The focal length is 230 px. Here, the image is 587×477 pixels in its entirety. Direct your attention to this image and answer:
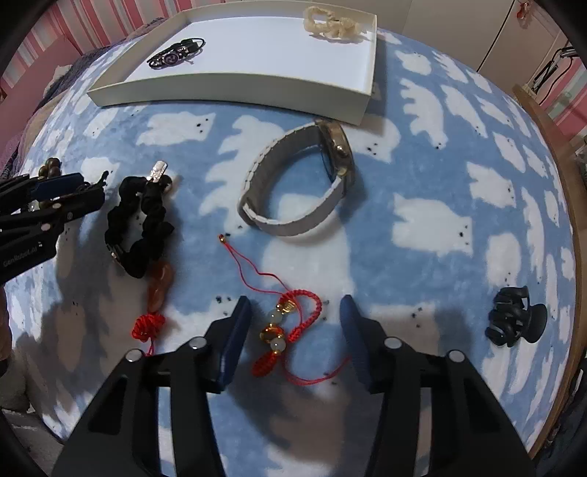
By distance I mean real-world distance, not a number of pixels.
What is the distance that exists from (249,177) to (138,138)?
0.14 metres

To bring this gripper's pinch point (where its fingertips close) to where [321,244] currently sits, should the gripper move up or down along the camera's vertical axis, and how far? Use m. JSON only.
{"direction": "up", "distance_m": 0.035}

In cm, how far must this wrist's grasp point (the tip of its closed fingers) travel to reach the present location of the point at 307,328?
1.7

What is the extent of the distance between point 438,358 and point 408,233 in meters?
0.10

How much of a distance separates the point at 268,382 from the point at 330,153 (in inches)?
5.68

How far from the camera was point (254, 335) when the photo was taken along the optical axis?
12.8cm

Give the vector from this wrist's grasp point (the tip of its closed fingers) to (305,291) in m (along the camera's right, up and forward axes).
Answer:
(0.005, 0.007, 0.002)

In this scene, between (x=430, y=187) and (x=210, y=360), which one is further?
(x=430, y=187)

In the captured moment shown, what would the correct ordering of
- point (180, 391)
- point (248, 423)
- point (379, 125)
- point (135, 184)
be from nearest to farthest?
1. point (180, 391)
2. point (248, 423)
3. point (135, 184)
4. point (379, 125)

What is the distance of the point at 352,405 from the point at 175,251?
157 millimetres

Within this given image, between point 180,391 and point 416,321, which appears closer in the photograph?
point 180,391

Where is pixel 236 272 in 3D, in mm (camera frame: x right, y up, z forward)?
(-36, -19, 137)

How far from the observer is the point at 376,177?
6.10 inches

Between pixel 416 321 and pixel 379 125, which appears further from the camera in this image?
pixel 379 125

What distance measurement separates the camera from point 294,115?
169 mm

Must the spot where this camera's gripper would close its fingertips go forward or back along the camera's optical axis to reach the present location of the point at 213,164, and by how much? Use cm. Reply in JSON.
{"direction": "forward", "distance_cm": 2.7}

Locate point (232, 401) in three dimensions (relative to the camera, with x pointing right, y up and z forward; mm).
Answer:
(-40, -104, 116)

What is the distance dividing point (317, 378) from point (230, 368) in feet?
0.23

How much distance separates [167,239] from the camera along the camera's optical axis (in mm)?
142

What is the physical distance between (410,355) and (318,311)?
65 millimetres

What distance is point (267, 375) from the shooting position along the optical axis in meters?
0.12

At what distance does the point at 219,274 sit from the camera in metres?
0.14

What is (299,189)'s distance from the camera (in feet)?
0.50

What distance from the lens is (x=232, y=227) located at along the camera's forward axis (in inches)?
5.67

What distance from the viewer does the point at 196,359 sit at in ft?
0.22

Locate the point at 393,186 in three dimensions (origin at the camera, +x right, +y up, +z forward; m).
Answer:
(0.075, 0.042, 0.154)

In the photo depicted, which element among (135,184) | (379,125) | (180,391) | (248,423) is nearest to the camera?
(180,391)
